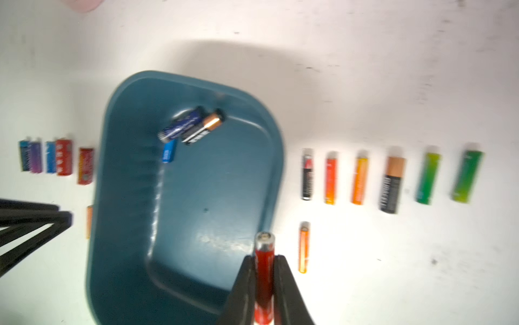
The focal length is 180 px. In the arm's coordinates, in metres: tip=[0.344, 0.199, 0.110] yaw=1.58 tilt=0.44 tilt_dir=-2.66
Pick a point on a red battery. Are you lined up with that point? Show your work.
Red battery: at (264, 247)
Where the gripper would land: (260, 266)
Gap right in the picture ≈ 0.004 m
Gap up in the picture ≈ 0.016 m
Picture right, in the arm's axes = (cos(yaw), sin(yaw)) = (cos(1.58), sin(1.58)) = (-0.009, 1.000)
Picture up, in the arm's axes = (-sin(yaw), cos(yaw)) = (-1.000, -0.009)
Move = gap right * picture right + gap up * picture up = 0.004 * (-0.009, 1.000) + 0.016 * (-1.000, -0.009) = (-0.016, 0.004) m
Target = tip + move = (0.344, 0.199) + (-0.016, 0.004) = (0.328, 0.203) m
Length of the move = sqrt((-0.016)^2 + 0.004^2) = 0.016 m
Lined up (within 0.02 m)? 0.016 < 0.02, so yes
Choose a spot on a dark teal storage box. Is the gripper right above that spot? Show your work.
Dark teal storage box: at (225, 183)
Where the gripper would land: (260, 266)
Gap right in the picture ≈ -0.063 m
Gap up in the picture ≈ 0.021 m
Picture right, in the arm's axes = (cos(yaw), sin(yaw)) = (cos(1.58), sin(1.58)) = (-0.009, 1.000)
Picture up, in the arm's axes = (-sin(yaw), cos(yaw)) = (-1.000, -0.009)
Move = gap right * picture right + gap up * picture up = -0.063 * (-0.009, 1.000) + 0.021 * (-1.000, -0.009) = (-0.020, -0.063) m
Target = tip + move = (0.344, 0.199) + (-0.020, -0.063) = (0.324, 0.136) m
Length of the move = sqrt((-0.020)^2 + (-0.063)^2) = 0.066 m
Lined up (within 0.02 m)? 0.066 >= 0.02, so no
